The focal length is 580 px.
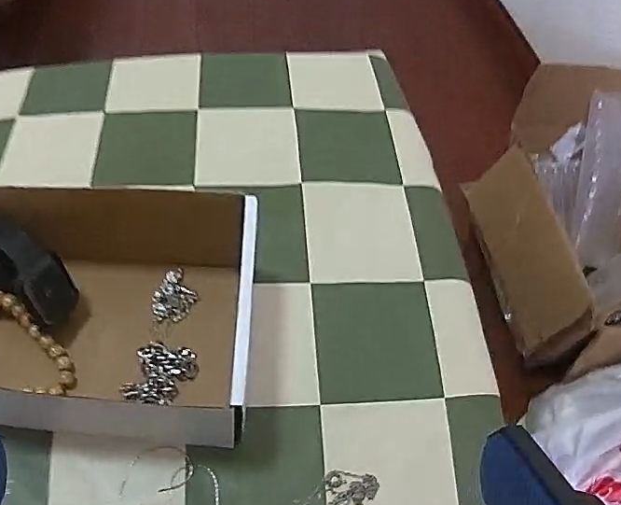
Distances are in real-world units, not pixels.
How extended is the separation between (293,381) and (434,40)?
46.00 inches

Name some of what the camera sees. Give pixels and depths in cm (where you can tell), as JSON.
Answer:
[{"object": "small silver chain", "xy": [334, 499]}, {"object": "box", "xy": [246, 274], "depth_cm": 27.8}, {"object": "black watch", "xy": [31, 274], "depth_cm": 29.0}, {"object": "bead bracelet", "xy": [8, 345]}]

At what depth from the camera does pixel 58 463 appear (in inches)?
10.98

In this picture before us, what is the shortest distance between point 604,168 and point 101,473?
32.95 inches

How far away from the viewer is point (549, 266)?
735 mm

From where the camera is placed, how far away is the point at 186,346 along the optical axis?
0.327 m

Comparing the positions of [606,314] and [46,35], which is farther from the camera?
[46,35]

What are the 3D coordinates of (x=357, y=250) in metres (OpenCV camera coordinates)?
(0.031, -0.001, 0.380)

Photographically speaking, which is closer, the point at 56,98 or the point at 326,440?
the point at 326,440

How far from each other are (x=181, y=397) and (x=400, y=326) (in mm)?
139

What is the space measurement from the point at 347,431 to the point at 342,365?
0.133 ft

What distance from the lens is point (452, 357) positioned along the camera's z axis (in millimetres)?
344

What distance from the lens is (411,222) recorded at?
0.398 m

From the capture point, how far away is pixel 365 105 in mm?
461

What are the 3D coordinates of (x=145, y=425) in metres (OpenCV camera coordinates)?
(-0.080, 0.085, 0.266)

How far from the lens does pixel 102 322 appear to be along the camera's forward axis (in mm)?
329

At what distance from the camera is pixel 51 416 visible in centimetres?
26.2

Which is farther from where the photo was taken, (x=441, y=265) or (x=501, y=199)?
(x=501, y=199)
